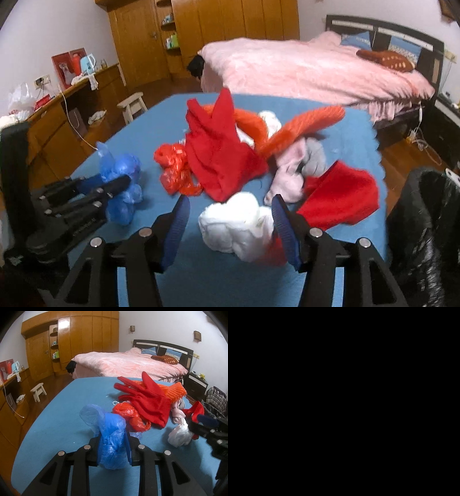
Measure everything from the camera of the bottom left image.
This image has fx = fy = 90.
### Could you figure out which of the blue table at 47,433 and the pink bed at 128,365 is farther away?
pink bed

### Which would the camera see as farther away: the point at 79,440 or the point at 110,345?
point at 110,345

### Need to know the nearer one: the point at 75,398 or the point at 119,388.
point at 119,388

